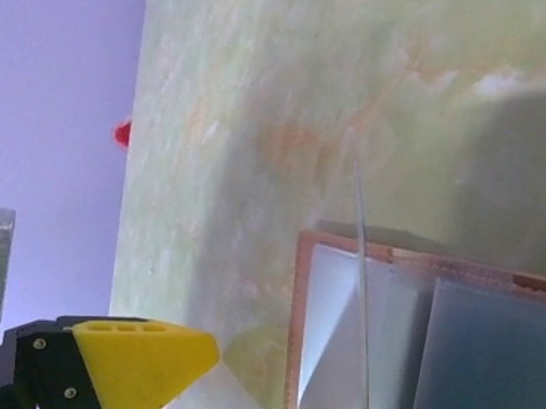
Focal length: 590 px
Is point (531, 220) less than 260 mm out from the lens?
yep

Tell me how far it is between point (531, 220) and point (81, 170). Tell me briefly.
Approximately 631 mm.

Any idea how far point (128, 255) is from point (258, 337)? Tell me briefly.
That's roughly 329 mm.

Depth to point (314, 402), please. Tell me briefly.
Estimated at 180 mm.

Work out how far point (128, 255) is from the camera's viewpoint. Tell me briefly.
545 mm, roughly.

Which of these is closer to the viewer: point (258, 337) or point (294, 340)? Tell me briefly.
Should be point (294, 340).

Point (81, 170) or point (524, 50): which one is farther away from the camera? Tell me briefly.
The more distant is point (81, 170).

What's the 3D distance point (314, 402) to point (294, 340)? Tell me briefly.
Around 30 mm, point to point.

